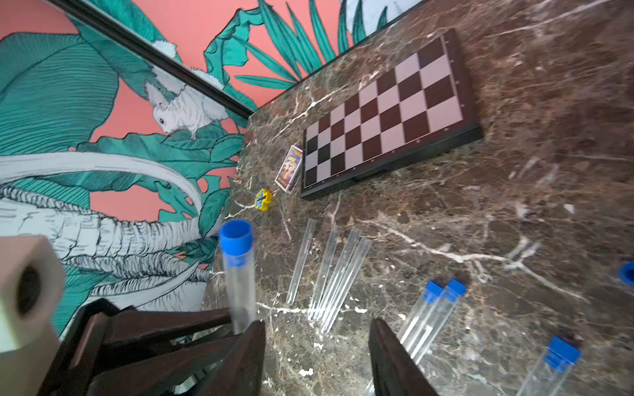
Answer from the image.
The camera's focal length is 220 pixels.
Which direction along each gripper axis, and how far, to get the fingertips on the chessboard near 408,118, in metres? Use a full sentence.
Using the gripper's own axes, the move from the fingertips to the chessboard near 408,118 is 0.123 m to the right, 0.050 m up and 0.249 m forward.
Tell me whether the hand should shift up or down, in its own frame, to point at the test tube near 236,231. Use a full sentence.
In the gripper's frame, pointing straight at the test tube near 236,231 requires the gripper to move up.
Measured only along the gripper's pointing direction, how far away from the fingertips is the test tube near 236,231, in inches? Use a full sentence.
Counting only the direction the gripper points, the test tube near 236,231 is ahead of the jaw tips by 1.0 in.
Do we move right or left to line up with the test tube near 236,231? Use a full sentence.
Aligning the TCP with the test tube near 236,231 requires a shift to the left.
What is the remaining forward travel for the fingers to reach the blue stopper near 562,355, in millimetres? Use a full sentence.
Moving straight along its axis, the tool tip reaches the level of the blue stopper near 562,355 after 40 mm.
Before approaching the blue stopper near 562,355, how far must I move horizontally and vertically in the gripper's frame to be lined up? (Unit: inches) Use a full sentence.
The in-plane displacement from the gripper axis to the blue stopper near 562,355 amounts to 7.3 in to the right and 3.2 in down.
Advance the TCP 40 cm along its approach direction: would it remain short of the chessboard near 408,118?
No
